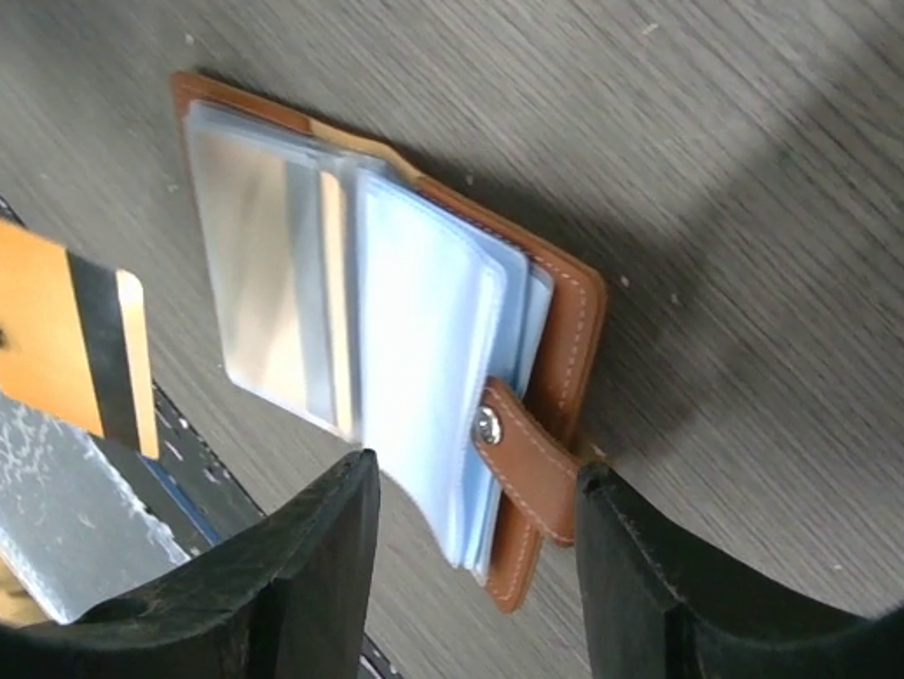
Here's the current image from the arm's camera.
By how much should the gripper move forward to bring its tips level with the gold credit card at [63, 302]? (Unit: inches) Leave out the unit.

2.1

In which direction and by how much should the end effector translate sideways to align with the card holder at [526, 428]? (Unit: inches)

right: 0.4

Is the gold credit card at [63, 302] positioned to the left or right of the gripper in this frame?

left

